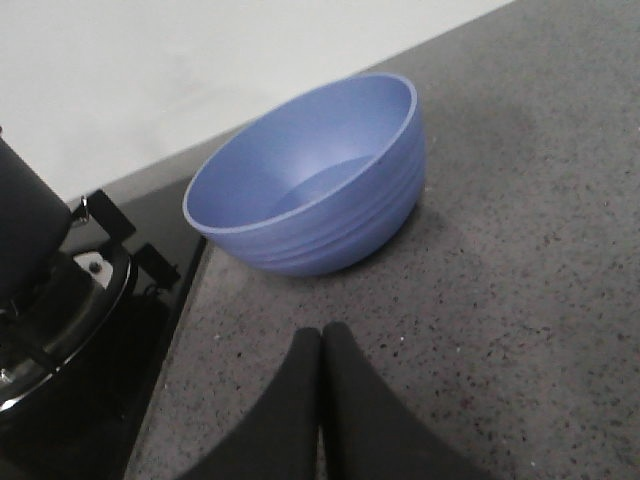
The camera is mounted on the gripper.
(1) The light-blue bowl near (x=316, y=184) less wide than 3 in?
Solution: nope
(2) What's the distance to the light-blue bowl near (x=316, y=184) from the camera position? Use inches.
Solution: 13.8 in
